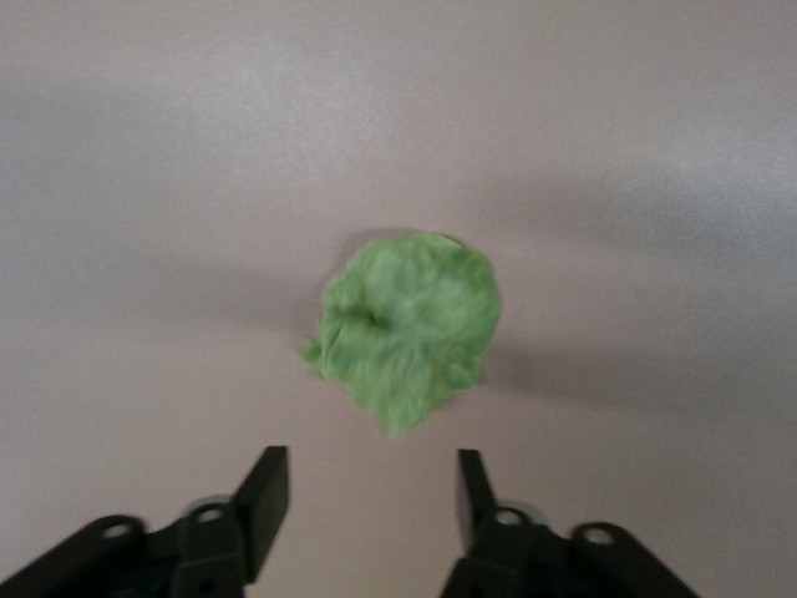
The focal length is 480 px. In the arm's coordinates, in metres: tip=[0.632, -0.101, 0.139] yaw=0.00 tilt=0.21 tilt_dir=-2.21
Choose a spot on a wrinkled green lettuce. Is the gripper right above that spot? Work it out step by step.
Wrinkled green lettuce: pixel (411, 314)
Where the gripper would land: (412, 351)
Gap right in the picture ≈ 0.000 m
Gap up in the picture ≈ 0.024 m
Picture right, in the arm's axes = (cos(yaw), sin(yaw)) = (cos(0.00), sin(0.00)) = (1.000, 0.000)
Picture up, in the arm's axes = (-sin(yaw), cos(yaw)) = (0.000, 1.000)
Move = gap right * picture right + gap up * picture up = 0.000 * (1.000, 0.000) + 0.024 * (0.000, 1.000) = (0.000, 0.024) m
Target = tip + move = (0.632, -0.101) + (0.000, 0.024) = (0.632, -0.077) m
Distance to move = sqrt(0.000^2 + 0.024^2) = 0.024 m
Lined up (within 0.02 m)? 0.024 >= 0.02, so no
